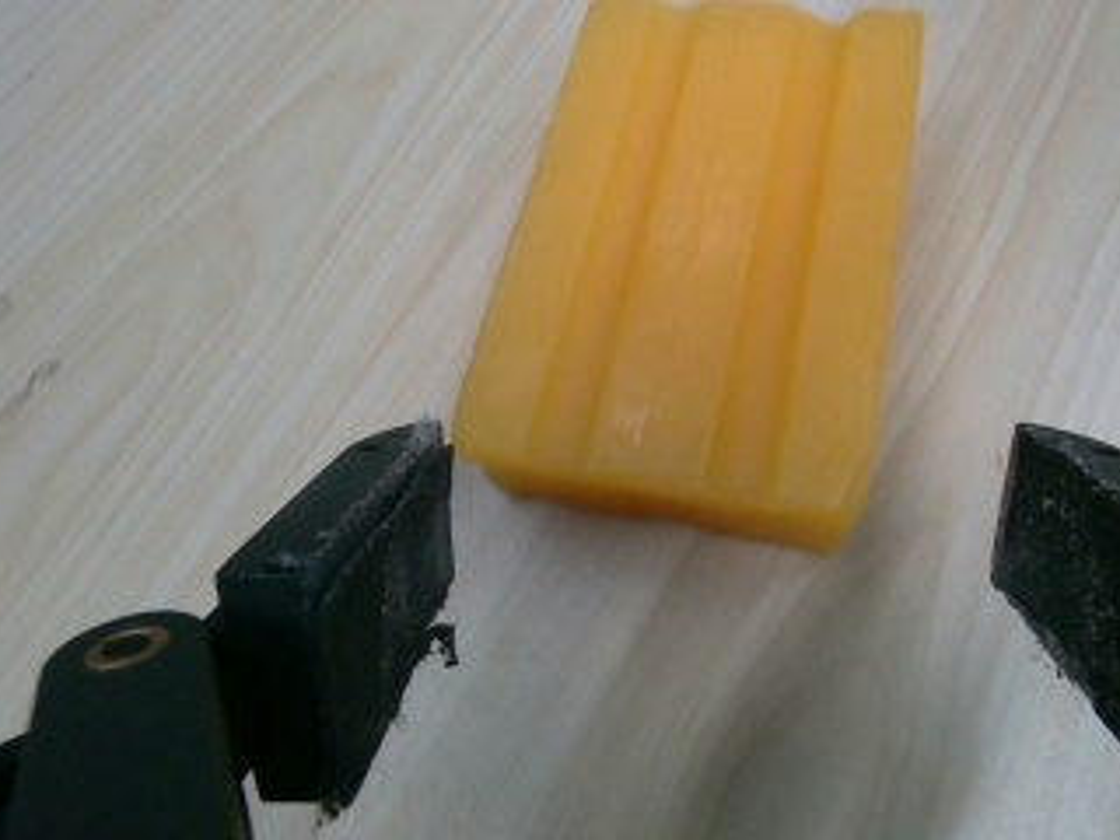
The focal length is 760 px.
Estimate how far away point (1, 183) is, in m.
0.205
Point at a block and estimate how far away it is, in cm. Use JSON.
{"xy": [705, 264], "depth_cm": 13.4}
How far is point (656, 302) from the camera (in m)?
0.132
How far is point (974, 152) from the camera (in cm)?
17.2
